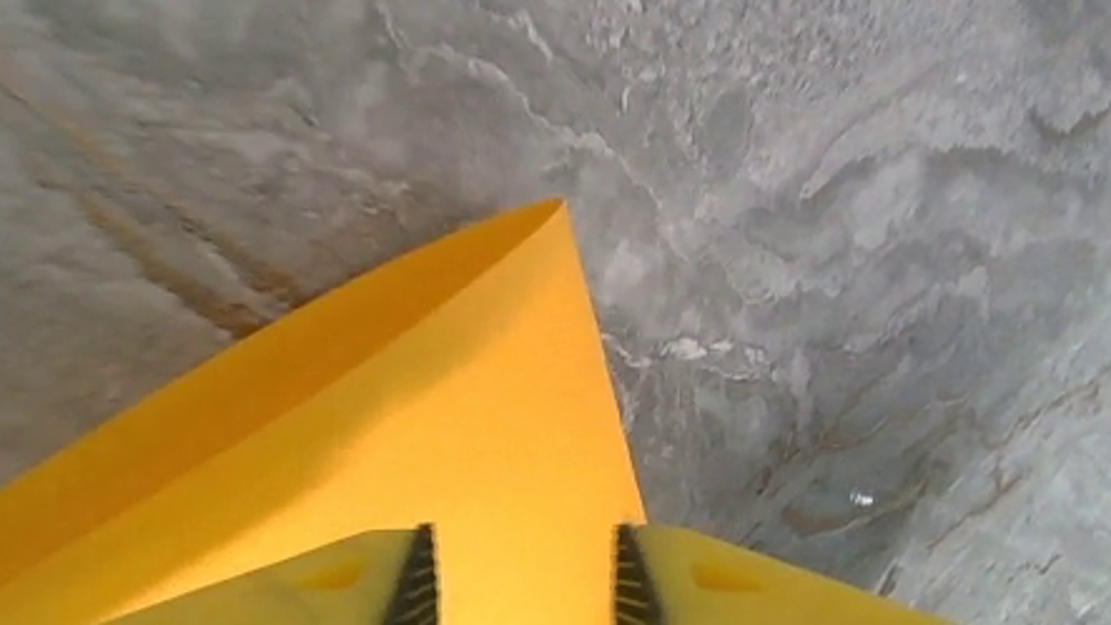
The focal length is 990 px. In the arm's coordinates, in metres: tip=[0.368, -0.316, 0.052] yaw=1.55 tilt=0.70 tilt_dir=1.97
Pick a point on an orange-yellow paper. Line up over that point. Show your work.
Orange-yellow paper: pixel (440, 395)
Going straight down, the gripper lands at: (372, 472)
Error right in the picture ≈ 0.010 m
Error up in the picture ≈ 0.006 m
Picture right, in the arm's axes = (cos(yaw), sin(yaw)) = (cos(1.55), sin(1.55)) = (0.021, 1.000)
Picture up, in the arm's axes = (-sin(yaw), cos(yaw)) = (-1.000, 0.021)
Move = error right × picture right + error up × picture up = 0.010 × (0.021, 1.000) + 0.006 × (-1.000, 0.021) = (-0.006, 0.010) m
Goal = tip + move = (0.368, -0.316) + (-0.006, 0.010) = (0.362, -0.306) m
Distance to move = √((-0.006)² + 0.010²) = 0.012 m
Lined up to begin with (within 0.02 m)? 0.012 < 0.02, so yes
